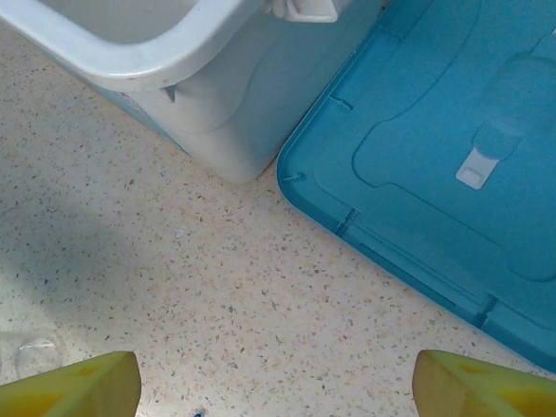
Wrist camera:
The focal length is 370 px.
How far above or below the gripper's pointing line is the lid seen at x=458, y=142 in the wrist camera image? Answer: 1.2 cm up relative to the gripper axis.
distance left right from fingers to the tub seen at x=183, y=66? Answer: It's 3.0 cm left.
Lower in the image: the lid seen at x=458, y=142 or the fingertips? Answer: The fingertips are lower in the image.
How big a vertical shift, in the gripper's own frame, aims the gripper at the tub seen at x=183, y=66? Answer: Jog 6.7 cm up.
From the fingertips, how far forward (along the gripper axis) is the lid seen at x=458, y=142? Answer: I'd say 20.0 cm.
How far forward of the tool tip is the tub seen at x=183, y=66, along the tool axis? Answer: 6.6 cm.
